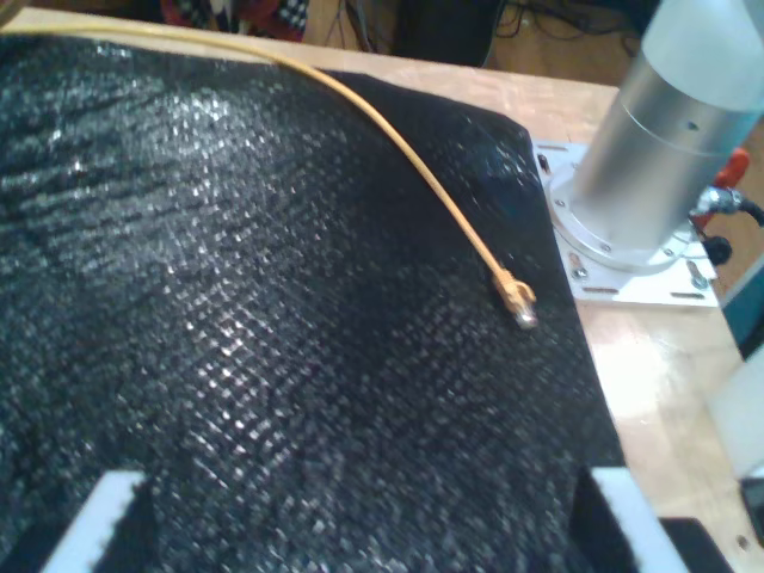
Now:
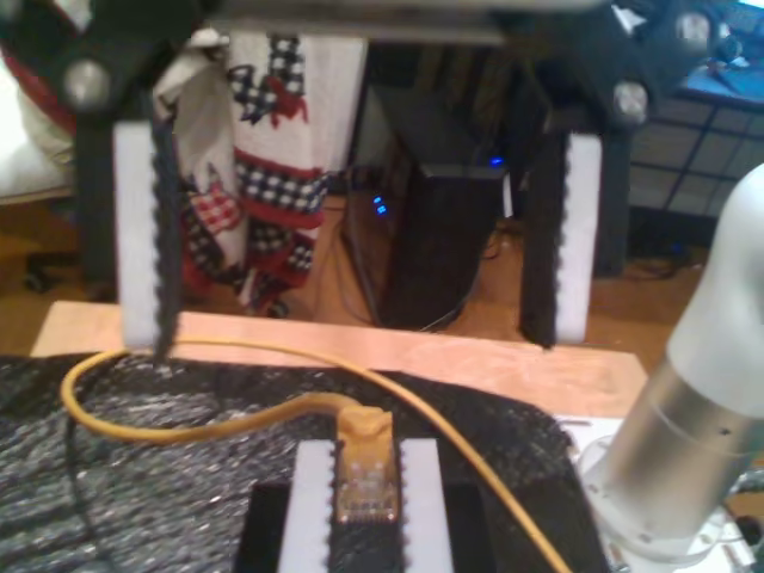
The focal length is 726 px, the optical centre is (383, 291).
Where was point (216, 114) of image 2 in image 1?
out of view
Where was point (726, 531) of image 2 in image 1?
[691, 249]
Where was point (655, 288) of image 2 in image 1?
hidden
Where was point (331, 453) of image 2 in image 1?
moved
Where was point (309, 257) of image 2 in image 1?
[303, 12]
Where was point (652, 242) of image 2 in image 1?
hidden
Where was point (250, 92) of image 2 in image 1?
out of view
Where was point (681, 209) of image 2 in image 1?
out of view
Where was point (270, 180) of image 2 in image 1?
out of view
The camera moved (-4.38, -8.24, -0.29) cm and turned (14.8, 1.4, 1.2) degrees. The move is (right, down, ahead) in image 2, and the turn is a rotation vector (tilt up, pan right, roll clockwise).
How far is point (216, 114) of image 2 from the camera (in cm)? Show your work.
In image 1: out of view, so can't triangulate
Depth by eye ≈ 111.4 cm
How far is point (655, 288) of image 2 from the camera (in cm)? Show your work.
In image 1: hidden, so can't triangulate
Depth by eye ≈ 255.8 cm
